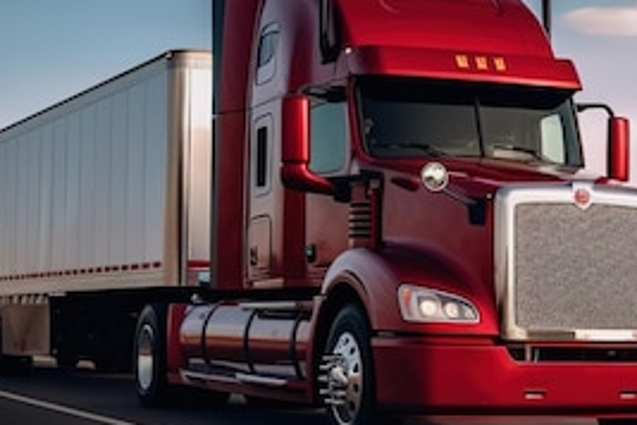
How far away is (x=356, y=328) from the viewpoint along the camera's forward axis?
45.2 ft

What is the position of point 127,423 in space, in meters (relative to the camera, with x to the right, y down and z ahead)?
(-1.87, 2.07, 16.89)

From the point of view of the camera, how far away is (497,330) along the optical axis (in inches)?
512

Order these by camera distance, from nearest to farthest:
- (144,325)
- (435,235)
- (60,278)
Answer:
1. (435,235)
2. (144,325)
3. (60,278)

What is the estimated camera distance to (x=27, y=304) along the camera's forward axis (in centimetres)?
2681

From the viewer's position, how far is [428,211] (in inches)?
533

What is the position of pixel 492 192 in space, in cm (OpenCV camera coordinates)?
(135, -16, 1314)

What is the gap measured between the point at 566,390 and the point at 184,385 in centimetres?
660

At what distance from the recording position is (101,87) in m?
23.4

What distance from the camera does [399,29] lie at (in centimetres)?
1487

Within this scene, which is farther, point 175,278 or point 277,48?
point 175,278

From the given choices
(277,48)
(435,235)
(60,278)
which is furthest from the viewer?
(60,278)

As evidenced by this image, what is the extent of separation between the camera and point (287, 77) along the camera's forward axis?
16.0 meters

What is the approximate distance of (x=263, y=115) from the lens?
16595mm

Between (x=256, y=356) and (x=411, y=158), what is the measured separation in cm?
299

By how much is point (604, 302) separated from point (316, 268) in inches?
117

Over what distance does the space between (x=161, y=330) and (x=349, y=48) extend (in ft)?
18.4

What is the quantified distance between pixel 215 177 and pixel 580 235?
5334 millimetres

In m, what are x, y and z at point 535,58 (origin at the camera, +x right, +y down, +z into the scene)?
(1.94, -1.37, 15.11)

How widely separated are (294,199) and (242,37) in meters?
2.31

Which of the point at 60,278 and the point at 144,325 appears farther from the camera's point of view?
the point at 60,278

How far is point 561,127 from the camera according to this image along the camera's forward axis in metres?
15.1

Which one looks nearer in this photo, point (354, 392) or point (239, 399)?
point (354, 392)
